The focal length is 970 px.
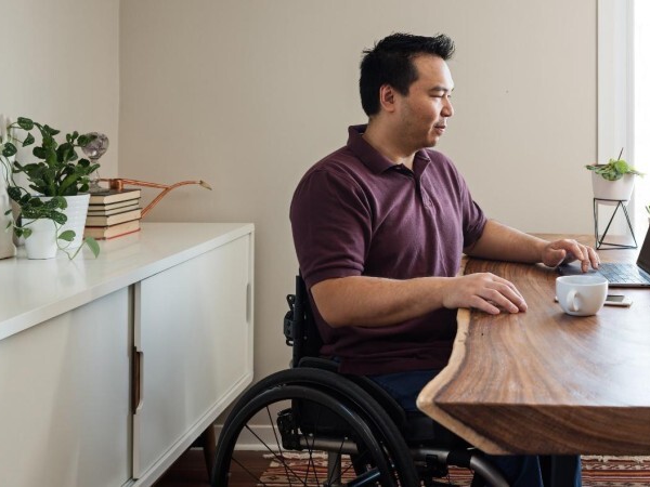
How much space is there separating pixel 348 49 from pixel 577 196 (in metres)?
0.94

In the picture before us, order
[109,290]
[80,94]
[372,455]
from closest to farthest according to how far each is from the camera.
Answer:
[372,455], [109,290], [80,94]

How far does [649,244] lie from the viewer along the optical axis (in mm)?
2325

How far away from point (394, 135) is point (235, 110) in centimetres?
120

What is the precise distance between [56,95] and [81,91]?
0.20m

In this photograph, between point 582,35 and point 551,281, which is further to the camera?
point 582,35

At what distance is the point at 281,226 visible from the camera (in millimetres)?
3418

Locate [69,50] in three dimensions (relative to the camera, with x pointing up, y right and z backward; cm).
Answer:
(60, -79, -299)

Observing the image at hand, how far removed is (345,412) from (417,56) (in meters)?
0.94

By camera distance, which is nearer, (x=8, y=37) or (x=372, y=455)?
(x=372, y=455)

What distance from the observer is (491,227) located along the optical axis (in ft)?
8.35

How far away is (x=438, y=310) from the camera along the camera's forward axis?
2.06 metres

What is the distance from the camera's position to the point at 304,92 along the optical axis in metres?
3.36

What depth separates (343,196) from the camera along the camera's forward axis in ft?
6.82

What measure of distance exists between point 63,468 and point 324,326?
2.02 ft

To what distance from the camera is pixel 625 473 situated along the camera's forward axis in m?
3.16

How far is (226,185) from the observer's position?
3408mm

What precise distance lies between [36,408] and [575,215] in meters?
2.11

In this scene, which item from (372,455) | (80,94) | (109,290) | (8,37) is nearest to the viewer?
(372,455)

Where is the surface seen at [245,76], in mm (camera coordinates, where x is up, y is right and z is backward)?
(584, -278, -3371)

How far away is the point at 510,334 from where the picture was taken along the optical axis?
1.59m

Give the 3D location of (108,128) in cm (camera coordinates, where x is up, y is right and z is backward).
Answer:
(40, -75, -334)

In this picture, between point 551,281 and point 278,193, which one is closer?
point 551,281
